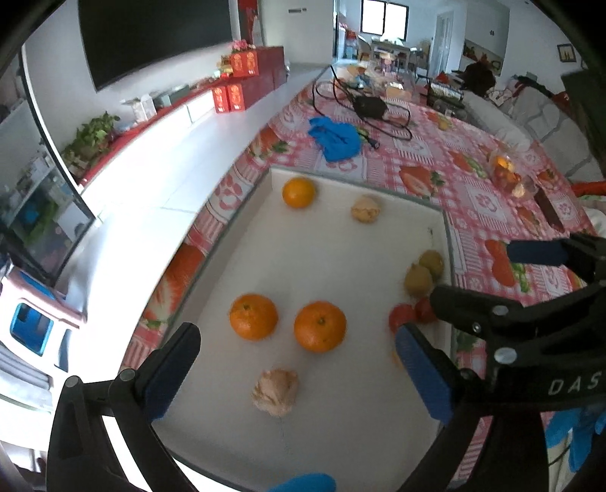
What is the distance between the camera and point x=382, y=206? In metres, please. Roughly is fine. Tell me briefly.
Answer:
About 0.24 meters from the camera.
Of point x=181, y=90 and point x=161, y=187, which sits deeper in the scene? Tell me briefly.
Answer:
My answer is point x=181, y=90.
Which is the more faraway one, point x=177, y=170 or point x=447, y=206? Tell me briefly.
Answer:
My answer is point x=177, y=170.
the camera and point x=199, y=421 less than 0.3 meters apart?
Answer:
Yep
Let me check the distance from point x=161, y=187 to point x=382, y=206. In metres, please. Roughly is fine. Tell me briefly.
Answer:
That's roughly 1.35 meters.
